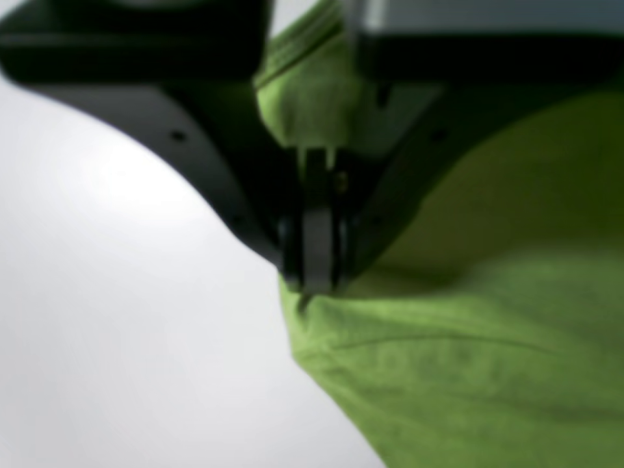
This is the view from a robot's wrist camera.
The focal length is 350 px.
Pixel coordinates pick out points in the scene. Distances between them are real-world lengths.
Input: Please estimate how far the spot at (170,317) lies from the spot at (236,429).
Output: 4.9 cm.
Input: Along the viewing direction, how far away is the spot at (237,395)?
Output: 13.0 cm.
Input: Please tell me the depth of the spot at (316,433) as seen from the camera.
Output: 12.4 cm.
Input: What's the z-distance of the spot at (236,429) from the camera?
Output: 13.0 cm.
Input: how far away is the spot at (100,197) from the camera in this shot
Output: 14.1 cm.
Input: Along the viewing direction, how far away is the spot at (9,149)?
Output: 15.1 cm.
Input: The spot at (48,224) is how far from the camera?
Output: 14.6 cm.
